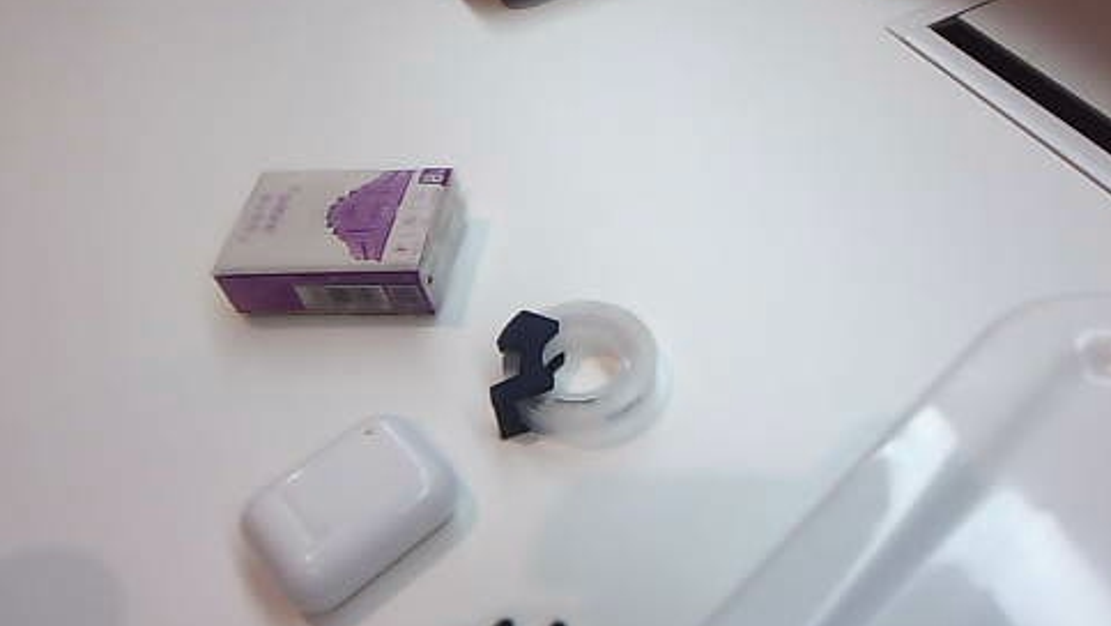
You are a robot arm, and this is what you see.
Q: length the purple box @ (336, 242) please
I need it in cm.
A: 8
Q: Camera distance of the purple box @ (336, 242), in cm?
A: 36
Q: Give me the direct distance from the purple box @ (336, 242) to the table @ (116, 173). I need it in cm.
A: 16
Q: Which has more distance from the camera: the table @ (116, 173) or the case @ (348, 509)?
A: table
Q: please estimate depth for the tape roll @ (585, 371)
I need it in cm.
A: 33
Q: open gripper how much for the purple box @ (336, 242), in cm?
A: 5
